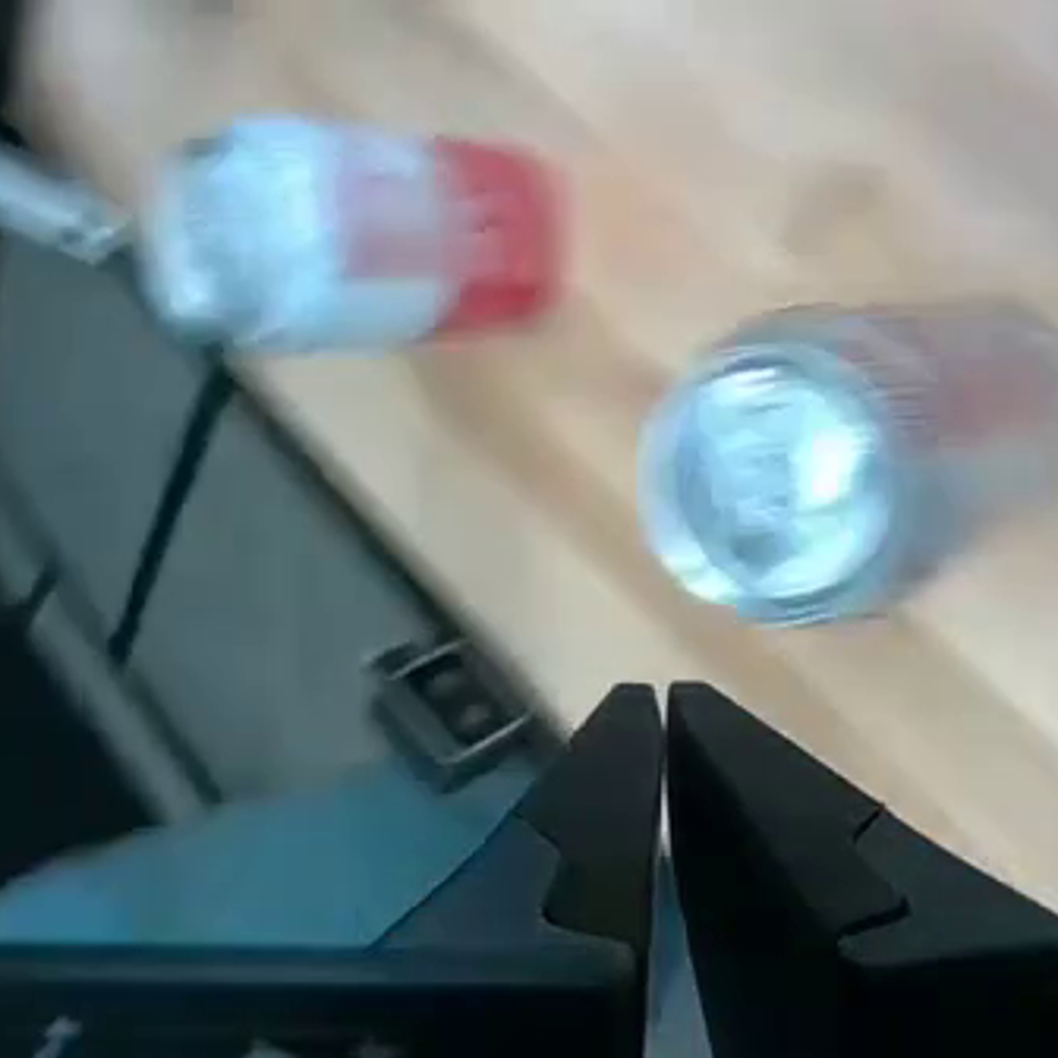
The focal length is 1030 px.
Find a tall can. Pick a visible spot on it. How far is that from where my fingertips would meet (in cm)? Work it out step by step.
Where the fingertips would meet: at (680, 736), depth ≈ 10.9 cm
Tall can: at (344, 237), depth ≈ 27.6 cm
Ahead = object depth - fingertip depth = 27.6 - 10.9 = 16.7 cm
Right of the fingertips ≈ -7.4 cm
Down from the fingertips ≈ -10.6 cm
Total distance = sqrt(ahead^2 + right^2 + down^2) = sqrt(16.7^2 + (-7.4)^2 + (-10.6)^2) = 21.1 cm
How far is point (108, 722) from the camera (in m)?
2.519
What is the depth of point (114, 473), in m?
2.239
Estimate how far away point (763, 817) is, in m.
0.074
